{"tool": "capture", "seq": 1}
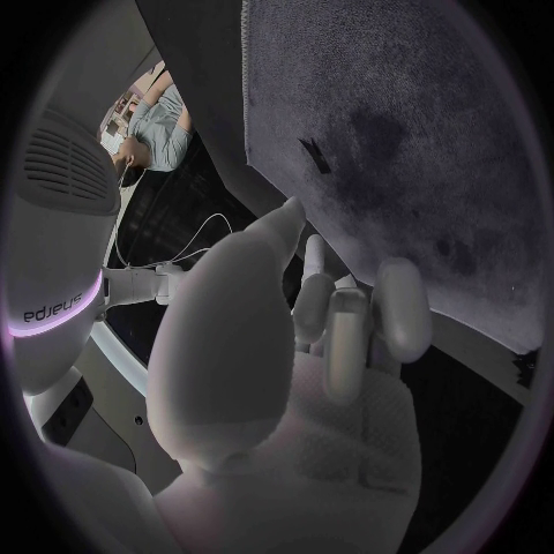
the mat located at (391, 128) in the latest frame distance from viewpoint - 58 millimetres
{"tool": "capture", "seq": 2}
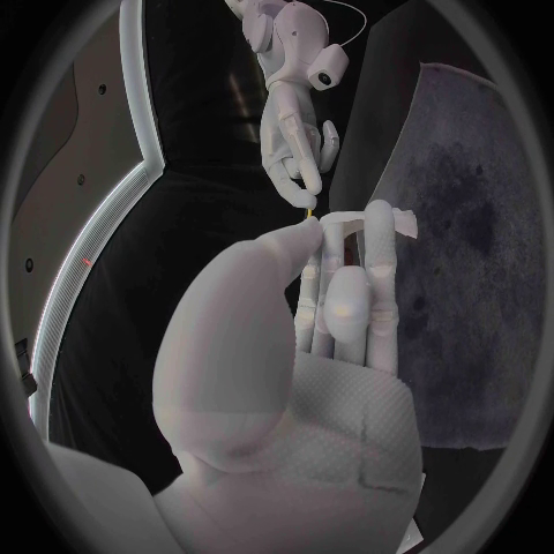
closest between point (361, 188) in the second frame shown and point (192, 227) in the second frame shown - point (361, 188) in the second frame shown
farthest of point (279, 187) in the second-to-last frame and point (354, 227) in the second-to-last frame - point (279, 187) in the second-to-last frame
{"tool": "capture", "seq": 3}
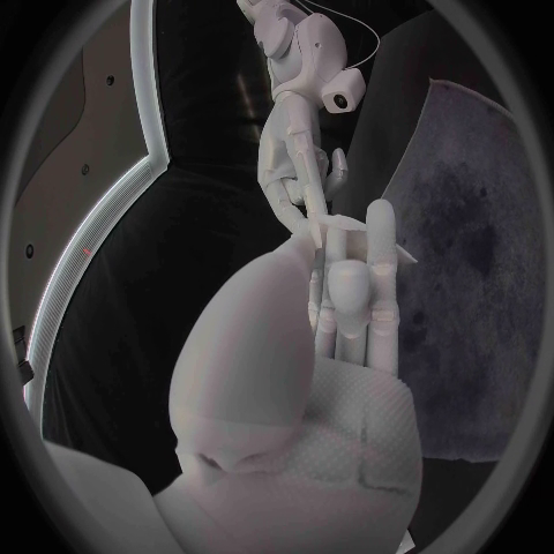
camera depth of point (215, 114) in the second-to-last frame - 829 millimetres
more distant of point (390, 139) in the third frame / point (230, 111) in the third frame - point (230, 111) in the third frame
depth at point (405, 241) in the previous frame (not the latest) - 159 millimetres
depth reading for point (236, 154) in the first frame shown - 237 millimetres
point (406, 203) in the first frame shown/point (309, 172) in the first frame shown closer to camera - point (406, 203) in the first frame shown
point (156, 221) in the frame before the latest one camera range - 895 millimetres
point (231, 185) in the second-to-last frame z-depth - 1104 millimetres
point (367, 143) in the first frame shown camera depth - 78 millimetres
